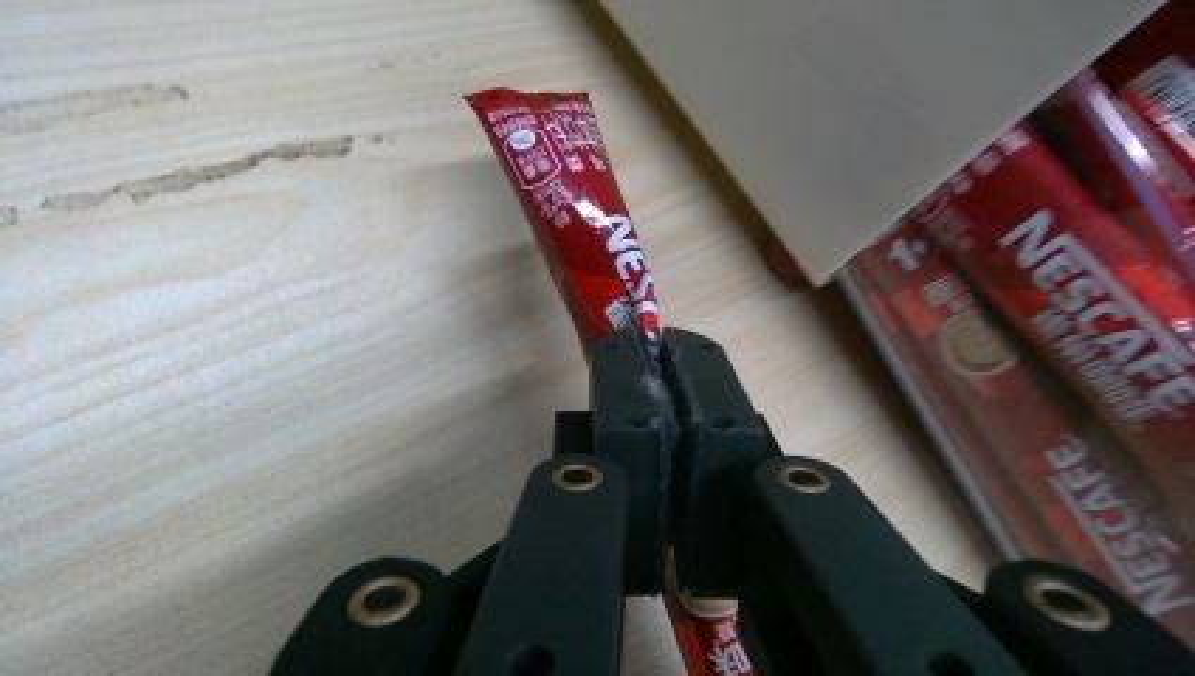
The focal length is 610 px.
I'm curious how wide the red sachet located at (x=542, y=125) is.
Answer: Probably around 1.7 cm.
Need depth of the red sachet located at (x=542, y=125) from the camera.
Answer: It's roughly 10.9 cm from the lens.
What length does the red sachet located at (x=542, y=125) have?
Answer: around 4.6 cm
